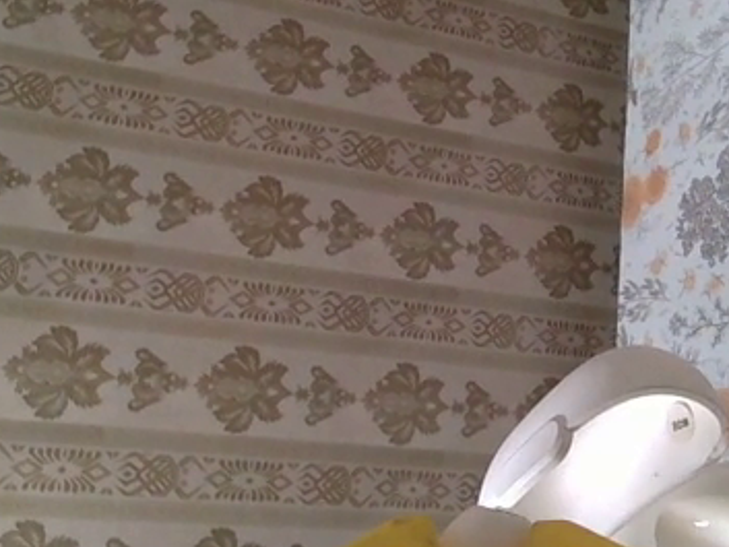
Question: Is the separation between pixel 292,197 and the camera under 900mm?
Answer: Yes

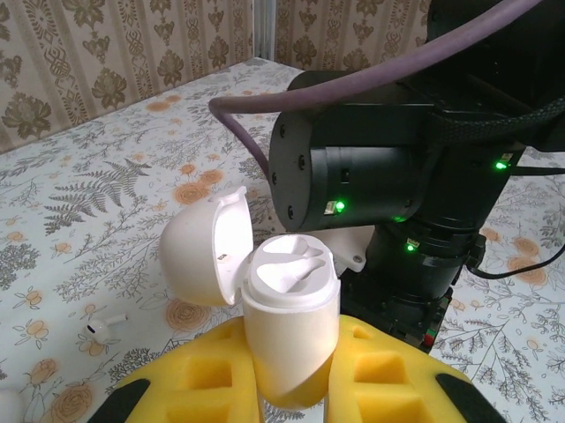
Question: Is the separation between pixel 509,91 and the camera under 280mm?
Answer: Yes

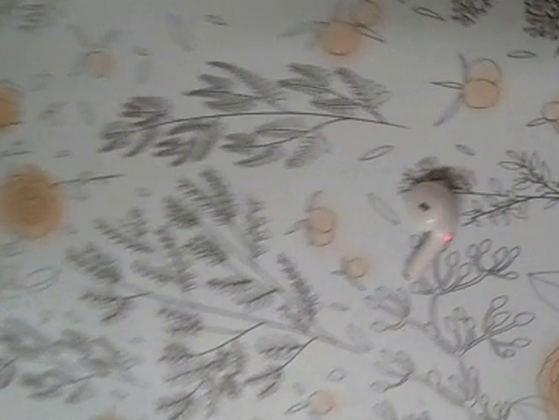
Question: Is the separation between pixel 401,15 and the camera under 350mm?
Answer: Yes

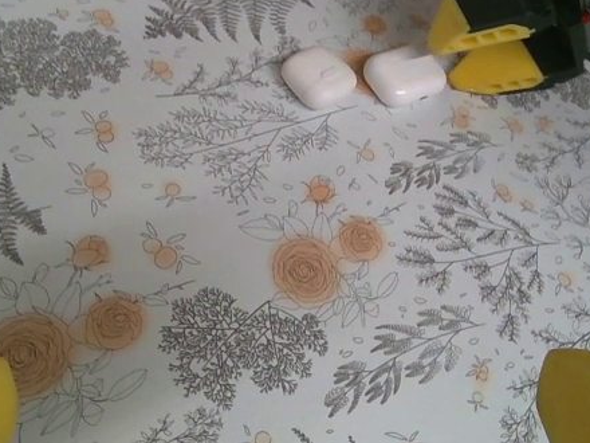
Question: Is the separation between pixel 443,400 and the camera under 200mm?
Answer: No

